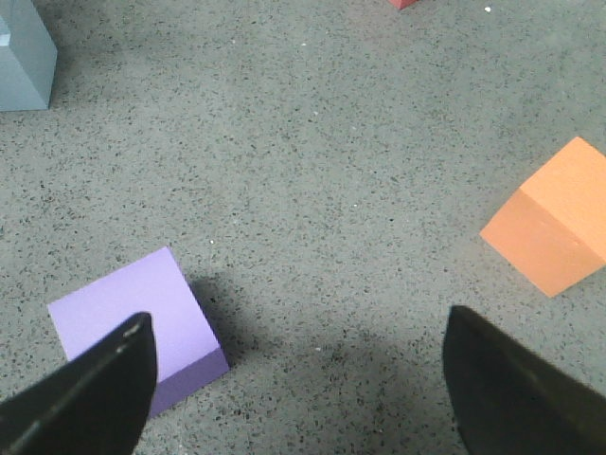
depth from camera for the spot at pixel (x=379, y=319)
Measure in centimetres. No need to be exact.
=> 29
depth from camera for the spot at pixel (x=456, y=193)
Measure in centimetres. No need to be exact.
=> 33
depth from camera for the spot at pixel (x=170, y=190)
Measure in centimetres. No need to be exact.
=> 32
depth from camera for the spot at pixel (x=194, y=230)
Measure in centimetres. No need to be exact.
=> 31
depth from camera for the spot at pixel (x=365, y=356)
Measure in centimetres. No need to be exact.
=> 28
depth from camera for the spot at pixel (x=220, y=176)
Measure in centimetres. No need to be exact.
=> 33
